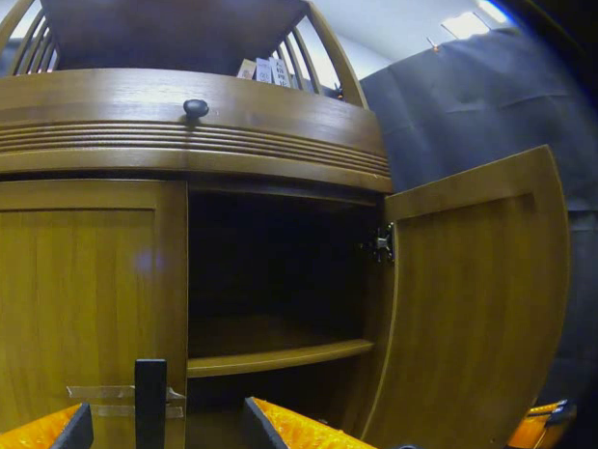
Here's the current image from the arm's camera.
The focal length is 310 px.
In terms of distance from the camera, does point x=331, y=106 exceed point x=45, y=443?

yes

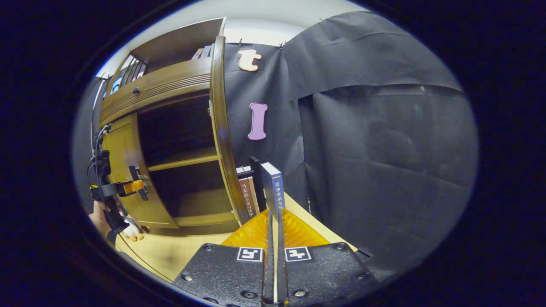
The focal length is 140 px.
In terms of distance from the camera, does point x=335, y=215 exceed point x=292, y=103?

no

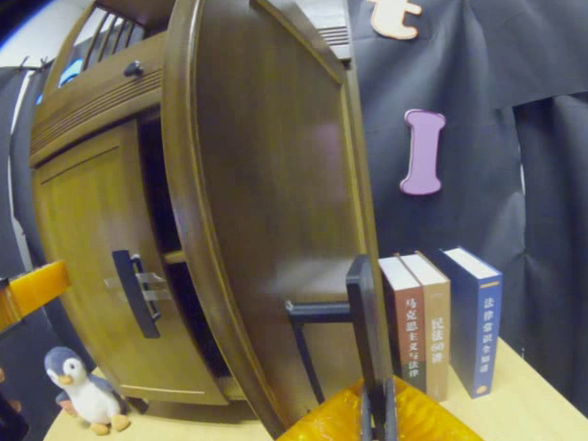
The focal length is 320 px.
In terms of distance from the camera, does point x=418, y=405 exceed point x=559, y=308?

no

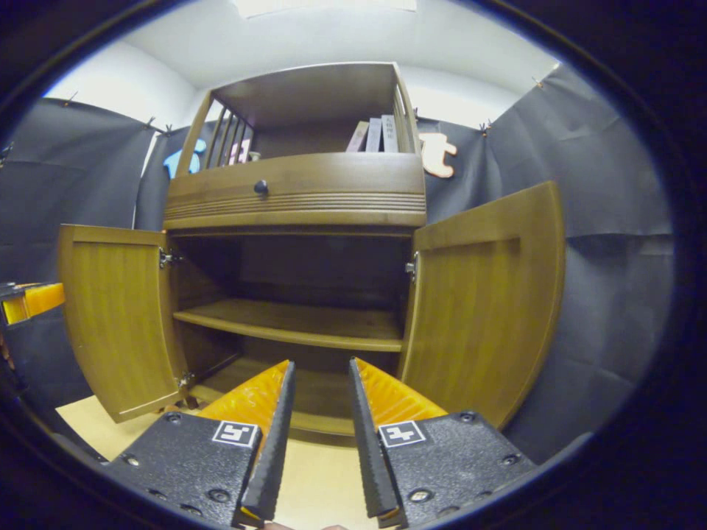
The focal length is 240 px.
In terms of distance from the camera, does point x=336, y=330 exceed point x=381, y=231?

yes

